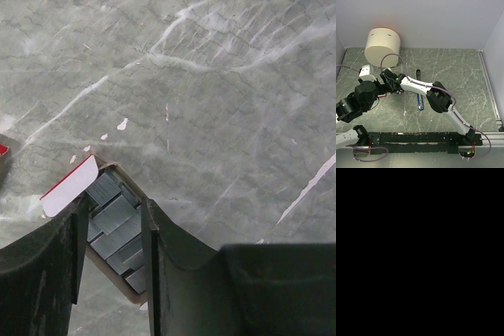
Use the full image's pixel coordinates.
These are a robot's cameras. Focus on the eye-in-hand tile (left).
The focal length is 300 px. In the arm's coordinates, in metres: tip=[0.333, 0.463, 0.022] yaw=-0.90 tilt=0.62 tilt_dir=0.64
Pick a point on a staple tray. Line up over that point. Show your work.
Staple tray: at (114, 227)
Where the gripper would land: (114, 202)
Error right in the image ~ 0.000 m
Error up in the image ~ -0.014 m
Image right, in the arm's axes = (cos(yaw), sin(yaw)) = (cos(-0.90), sin(-0.90)) = (0.622, -0.783)
Image up, in the arm's axes = (-sin(yaw), cos(yaw)) = (0.783, 0.622)
Move = error right * image right + error up * image up = 0.000 * (0.622, -0.783) + (-0.014) * (0.783, 0.622) = (-0.011, -0.009) m
Target = tip + move = (0.333, 0.463) + (-0.011, -0.009) = (0.322, 0.454) m
Length of the move = sqrt((-0.011)**2 + (-0.009)**2) = 0.014 m
Lined up to begin with (within 0.02 m)? 0.014 < 0.02, so yes
